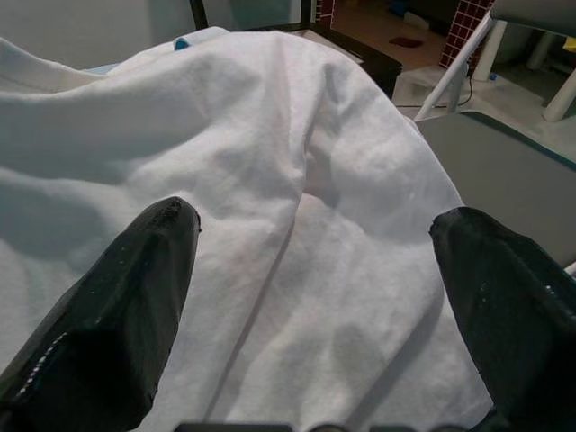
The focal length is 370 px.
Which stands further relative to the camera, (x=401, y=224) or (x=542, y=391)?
(x=401, y=224)

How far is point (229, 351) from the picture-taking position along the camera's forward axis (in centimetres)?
13.8

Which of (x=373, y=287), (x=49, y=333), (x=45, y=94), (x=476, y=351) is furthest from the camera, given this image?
(x=373, y=287)

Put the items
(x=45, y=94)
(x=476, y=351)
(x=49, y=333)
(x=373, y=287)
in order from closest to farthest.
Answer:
1. (x=49, y=333)
2. (x=476, y=351)
3. (x=45, y=94)
4. (x=373, y=287)

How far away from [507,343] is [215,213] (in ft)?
0.352

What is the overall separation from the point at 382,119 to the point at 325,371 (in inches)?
4.80

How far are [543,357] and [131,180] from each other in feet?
0.465

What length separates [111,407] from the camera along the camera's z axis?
63 millimetres

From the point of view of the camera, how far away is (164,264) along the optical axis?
7.6cm

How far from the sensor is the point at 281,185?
0.153 m

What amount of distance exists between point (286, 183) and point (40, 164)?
99 mm

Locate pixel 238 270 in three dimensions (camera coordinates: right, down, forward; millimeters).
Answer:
(-19, 23, 141)

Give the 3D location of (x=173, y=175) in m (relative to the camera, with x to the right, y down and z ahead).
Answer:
(-0.047, -0.015, 0.147)

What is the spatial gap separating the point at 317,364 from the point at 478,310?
9.6 cm

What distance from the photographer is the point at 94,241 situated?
5.48 inches

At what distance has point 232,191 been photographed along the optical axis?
148mm

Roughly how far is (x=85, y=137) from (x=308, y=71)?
102mm

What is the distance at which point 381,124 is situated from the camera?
178 mm

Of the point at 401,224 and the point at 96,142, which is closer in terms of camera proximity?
the point at 96,142

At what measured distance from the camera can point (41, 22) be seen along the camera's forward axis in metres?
0.909

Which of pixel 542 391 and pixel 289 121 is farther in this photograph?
pixel 289 121

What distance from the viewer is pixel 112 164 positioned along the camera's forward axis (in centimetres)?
14.6

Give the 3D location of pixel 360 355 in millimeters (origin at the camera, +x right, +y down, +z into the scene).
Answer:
(33, 65, 164)
